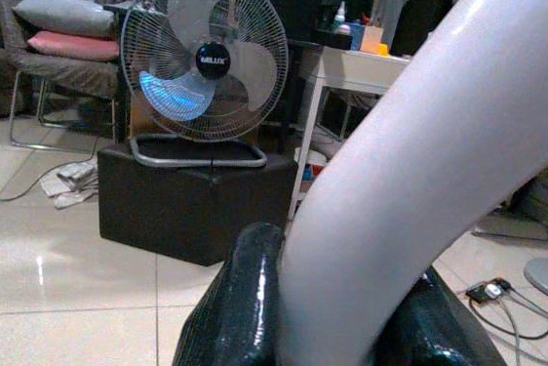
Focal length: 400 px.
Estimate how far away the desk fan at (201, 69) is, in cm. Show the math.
True size ≈ 42.6 cm
Edges: (123, 69), (286, 69)
Apparent size = 286 - 123 = 163 px
Depth = focal length · true size / apparent size = 400 · 42.6 / 163 = 104.5 cm
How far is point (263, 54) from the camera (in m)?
1.058
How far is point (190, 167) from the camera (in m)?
1.077
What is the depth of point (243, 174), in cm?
112.0
